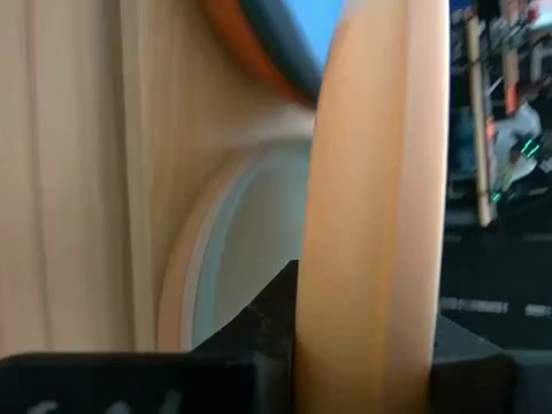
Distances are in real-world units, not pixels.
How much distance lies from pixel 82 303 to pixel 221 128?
0.11 metres

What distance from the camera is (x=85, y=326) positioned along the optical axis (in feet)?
0.57

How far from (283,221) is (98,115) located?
4.55 inches

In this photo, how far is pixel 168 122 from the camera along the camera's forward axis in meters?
0.16

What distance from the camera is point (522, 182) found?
9.048ft

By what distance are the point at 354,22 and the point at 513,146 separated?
3266mm

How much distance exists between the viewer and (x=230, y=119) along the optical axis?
0.643 feet

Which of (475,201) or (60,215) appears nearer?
(60,215)

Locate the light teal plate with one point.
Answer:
(238,243)

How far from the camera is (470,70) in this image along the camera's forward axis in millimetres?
2270

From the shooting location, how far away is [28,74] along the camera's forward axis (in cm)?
15.8

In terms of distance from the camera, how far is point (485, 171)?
2.79 metres

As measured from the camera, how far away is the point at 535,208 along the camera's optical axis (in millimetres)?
2735

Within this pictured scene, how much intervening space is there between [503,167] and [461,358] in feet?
10.70

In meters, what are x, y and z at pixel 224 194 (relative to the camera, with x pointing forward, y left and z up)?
(0.174, 0.023, 0.006)

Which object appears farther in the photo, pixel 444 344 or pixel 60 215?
pixel 60 215

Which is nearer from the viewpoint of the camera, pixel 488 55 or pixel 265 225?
pixel 265 225

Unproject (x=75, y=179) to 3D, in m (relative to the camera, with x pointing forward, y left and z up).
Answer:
(0.173, 0.092, 0.012)
